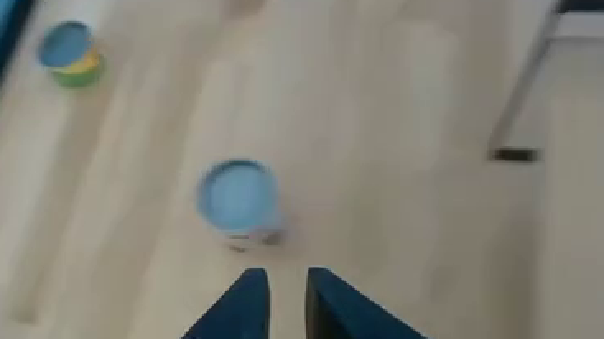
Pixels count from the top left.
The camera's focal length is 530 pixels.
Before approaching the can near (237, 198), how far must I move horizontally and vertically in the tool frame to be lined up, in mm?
8 to the left, 91 down
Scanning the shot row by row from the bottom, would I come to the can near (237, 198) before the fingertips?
no
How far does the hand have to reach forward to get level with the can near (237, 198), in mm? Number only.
306
